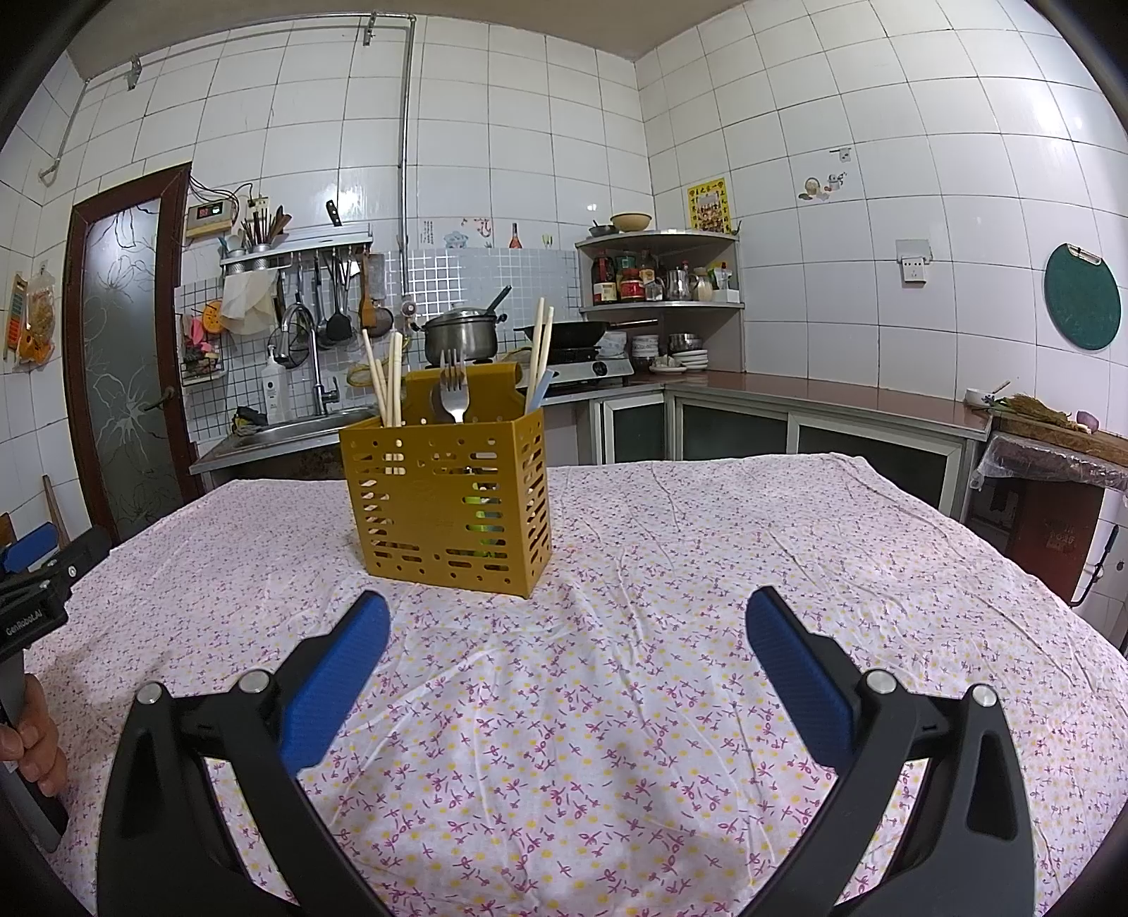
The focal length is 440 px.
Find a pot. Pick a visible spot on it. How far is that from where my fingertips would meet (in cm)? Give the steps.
Where the fingertips would meet: pixel (568, 583), depth ~ 12.9 cm
Pot: pixel (467, 332), depth ~ 130.2 cm
Ahead = object depth - fingertip depth = 130.2 - 12.9 = 117.3 cm
Right of the fingertips ~ -30.8 cm
Down from the fingertips ~ -44.9 cm
Total distance = sqrt(ahead**2 + right**2 + down**2) = sqrt(117.3**2 + (-30.8)**2 + (-44.9)**2) = 129.3 cm
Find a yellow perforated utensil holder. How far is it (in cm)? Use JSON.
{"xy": [448, 501], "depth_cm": 30.6}
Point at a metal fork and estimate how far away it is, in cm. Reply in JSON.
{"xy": [452, 374], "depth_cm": 35.2}
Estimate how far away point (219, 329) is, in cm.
112.6
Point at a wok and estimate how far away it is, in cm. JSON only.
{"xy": [569, 336], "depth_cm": 150.6}
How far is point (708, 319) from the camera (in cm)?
194.7
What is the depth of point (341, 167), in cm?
125.4
